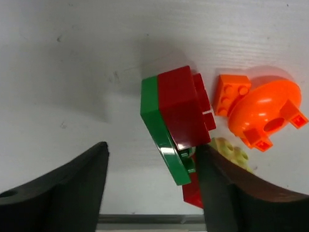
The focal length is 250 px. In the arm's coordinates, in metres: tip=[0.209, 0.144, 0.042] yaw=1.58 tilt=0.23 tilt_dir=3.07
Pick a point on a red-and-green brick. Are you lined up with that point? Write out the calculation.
Red-and-green brick: at (178, 118)
Spot straight below the gripper: (152, 124)
Error right in the image ≈ 0.014 m
Error up in the image ≈ 0.032 m
Image right, in the arm's axes = (cos(yaw), sin(yaw)) = (cos(1.58), sin(1.58)) = (-0.009, 1.000)
Image up, in the arm's axes = (-sin(yaw), cos(yaw)) = (-1.000, -0.009)
Move = error right * image right + error up * image up = 0.014 * (-0.009, 1.000) + 0.032 * (-1.000, -0.009) = (-0.032, 0.014) m
Goal = tip + move = (0.209, 0.144) + (-0.032, 0.014) = (0.177, 0.158) m
Length of the move = sqrt((-0.032)^2 + 0.014^2) = 0.035 m
Lined up (within 0.02 m)? 0.035 >= 0.02, so no
